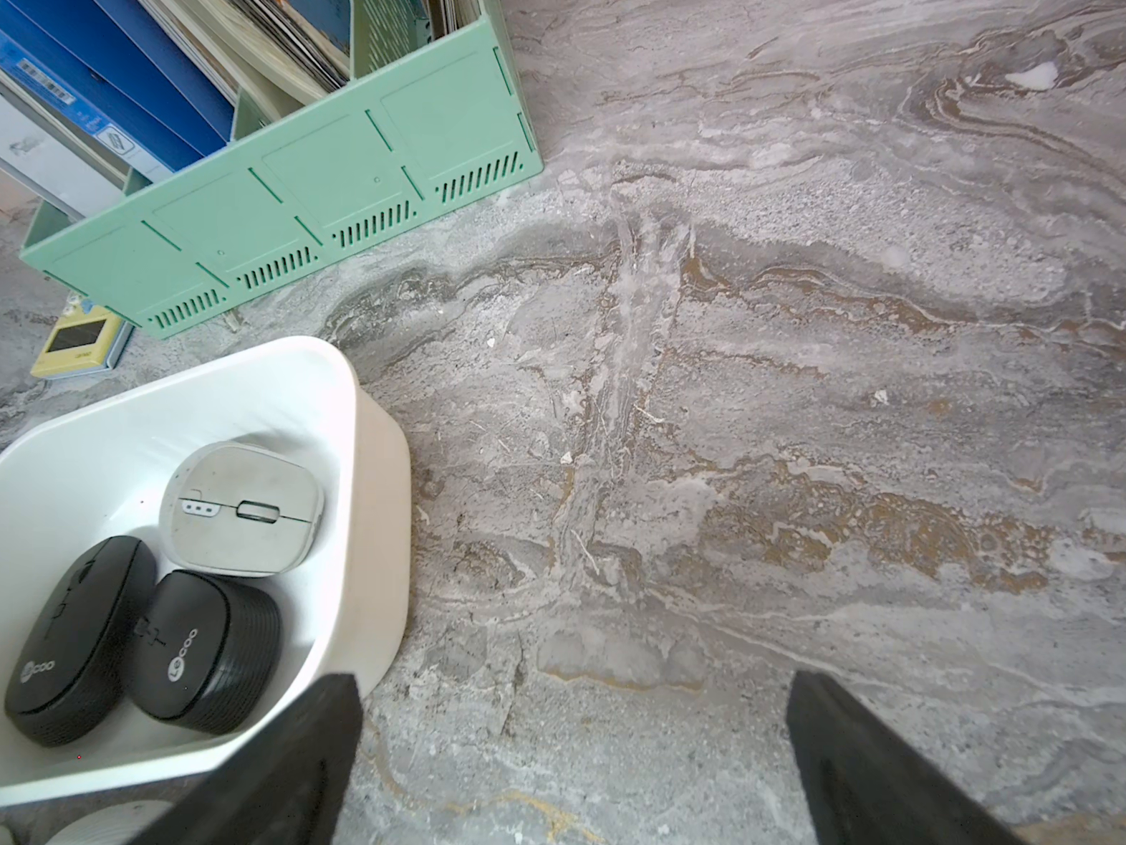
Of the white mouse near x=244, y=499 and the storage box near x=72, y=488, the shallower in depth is the white mouse.
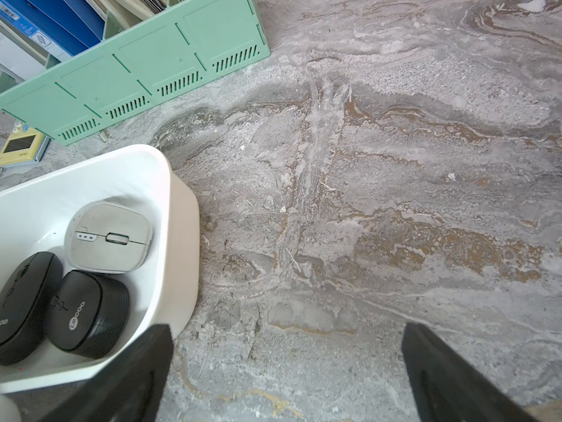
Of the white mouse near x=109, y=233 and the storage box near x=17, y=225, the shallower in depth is the white mouse.
